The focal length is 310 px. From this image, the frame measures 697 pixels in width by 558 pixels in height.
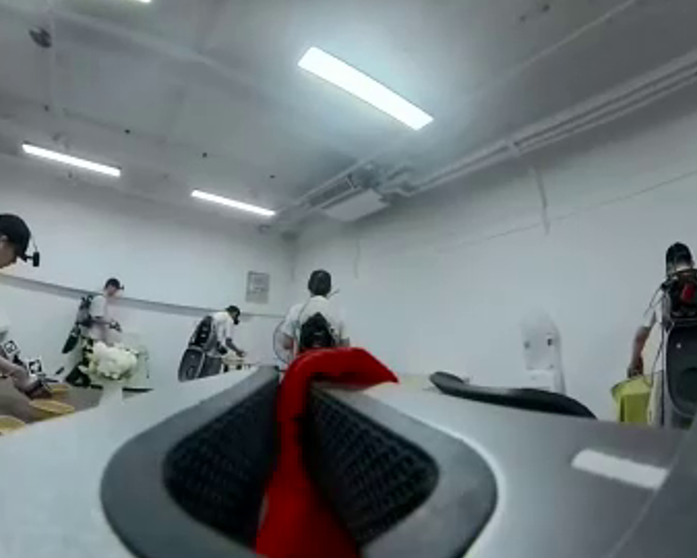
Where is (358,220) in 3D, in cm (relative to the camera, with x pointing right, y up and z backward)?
(18.7, 97.6, -517.1)

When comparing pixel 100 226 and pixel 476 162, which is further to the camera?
pixel 100 226

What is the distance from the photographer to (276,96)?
2.954 meters

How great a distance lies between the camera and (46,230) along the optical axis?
11.200ft

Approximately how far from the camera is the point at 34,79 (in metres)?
1.963

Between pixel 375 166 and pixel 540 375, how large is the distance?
300.8 centimetres

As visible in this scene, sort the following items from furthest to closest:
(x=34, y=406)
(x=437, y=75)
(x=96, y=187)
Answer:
1. (x=96, y=187)
2. (x=437, y=75)
3. (x=34, y=406)

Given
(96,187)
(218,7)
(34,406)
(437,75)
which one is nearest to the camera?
(34,406)

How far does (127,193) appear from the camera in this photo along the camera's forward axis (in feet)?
13.799

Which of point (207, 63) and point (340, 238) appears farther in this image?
point (340, 238)

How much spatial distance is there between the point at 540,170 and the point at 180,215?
542.9cm

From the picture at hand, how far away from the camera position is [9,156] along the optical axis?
2798mm

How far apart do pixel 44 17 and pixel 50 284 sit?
3.825 meters

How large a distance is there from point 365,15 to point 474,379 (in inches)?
148.76

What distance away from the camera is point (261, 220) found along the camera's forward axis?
5.766m

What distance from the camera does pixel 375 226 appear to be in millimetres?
4852

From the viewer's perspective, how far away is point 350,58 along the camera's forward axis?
106.23 inches

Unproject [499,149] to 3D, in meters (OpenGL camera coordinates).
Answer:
(1.506, 1.188, -2.785)

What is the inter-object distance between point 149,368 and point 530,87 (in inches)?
256.64

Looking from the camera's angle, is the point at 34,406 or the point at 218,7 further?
the point at 218,7

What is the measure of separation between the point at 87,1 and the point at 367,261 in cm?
478.4

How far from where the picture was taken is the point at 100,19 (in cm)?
155.3

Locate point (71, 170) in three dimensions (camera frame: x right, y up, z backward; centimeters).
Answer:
(-428.4, 154.8, -346.4)
